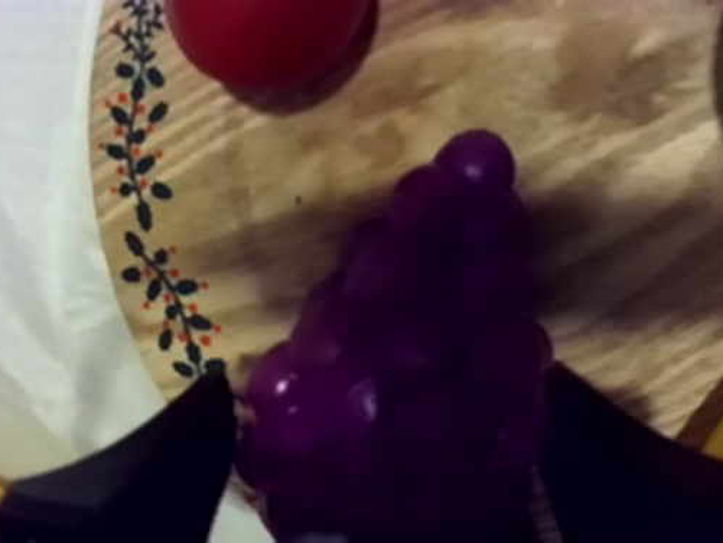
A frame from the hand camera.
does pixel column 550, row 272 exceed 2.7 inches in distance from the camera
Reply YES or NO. YES
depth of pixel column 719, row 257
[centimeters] 12.6 centimeters
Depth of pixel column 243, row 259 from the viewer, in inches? 6.5 inches
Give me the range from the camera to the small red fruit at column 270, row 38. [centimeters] 11.4 centimeters
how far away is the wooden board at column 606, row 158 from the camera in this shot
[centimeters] 13.1 centimeters
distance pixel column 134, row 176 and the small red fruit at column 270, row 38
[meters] 0.077 meters
